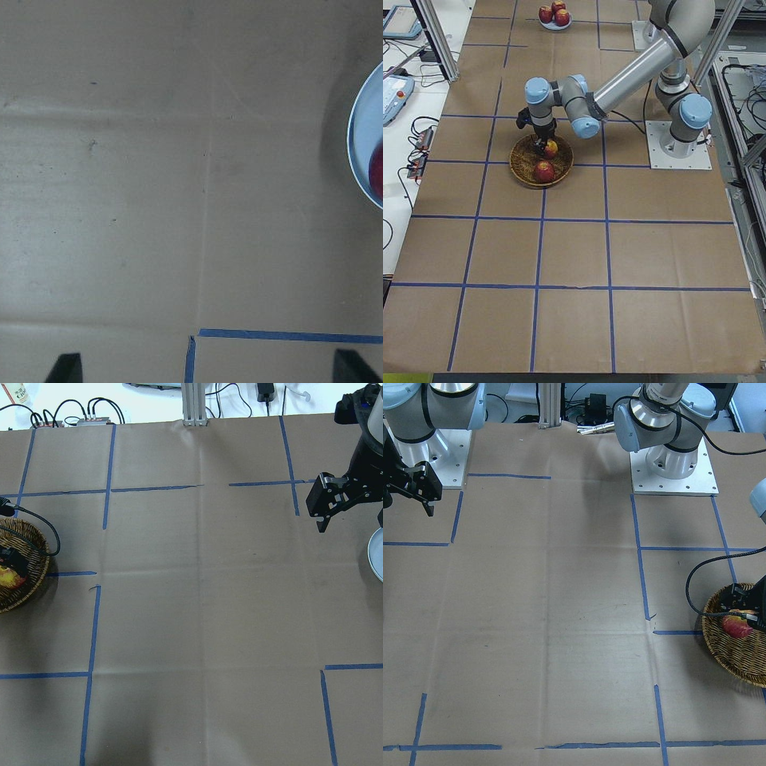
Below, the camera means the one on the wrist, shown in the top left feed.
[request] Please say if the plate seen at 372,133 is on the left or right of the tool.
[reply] right
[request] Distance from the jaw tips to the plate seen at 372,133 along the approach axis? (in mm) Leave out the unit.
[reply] 266
